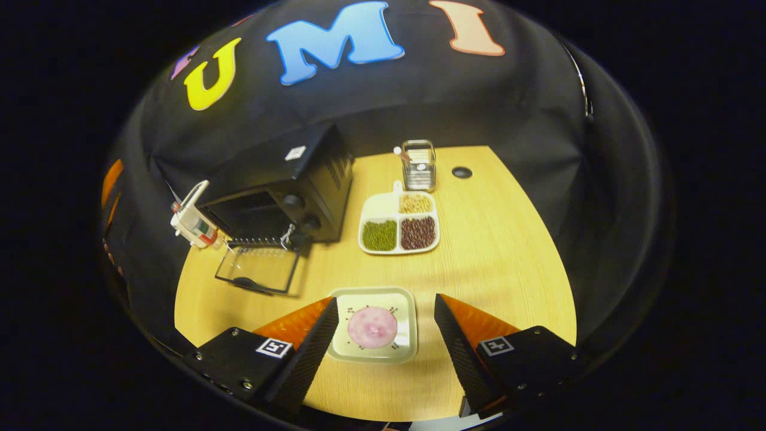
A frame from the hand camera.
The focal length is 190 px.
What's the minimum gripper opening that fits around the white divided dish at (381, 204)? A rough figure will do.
~0.16 m.
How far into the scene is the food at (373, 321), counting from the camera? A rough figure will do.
~0.26 m.
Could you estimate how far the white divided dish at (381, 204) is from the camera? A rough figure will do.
~0.42 m.
